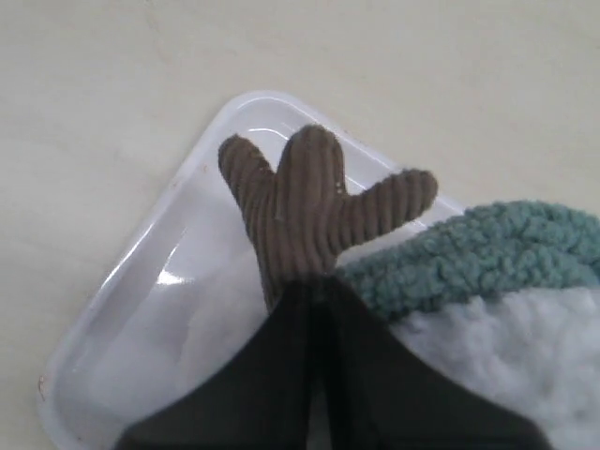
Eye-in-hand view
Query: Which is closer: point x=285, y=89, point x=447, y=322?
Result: Point x=447, y=322 is nearer.
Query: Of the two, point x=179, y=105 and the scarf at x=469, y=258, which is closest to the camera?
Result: The scarf at x=469, y=258 is closer.
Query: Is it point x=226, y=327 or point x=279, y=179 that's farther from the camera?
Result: Point x=226, y=327, it's more distant.
